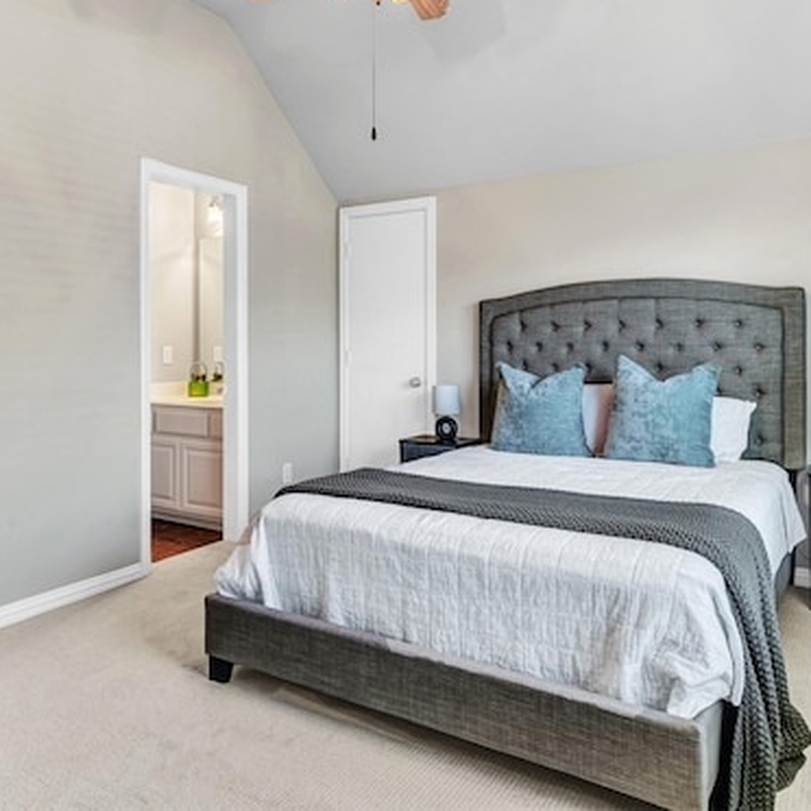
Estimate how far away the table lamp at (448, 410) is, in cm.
439.8
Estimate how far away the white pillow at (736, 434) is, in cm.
352.9
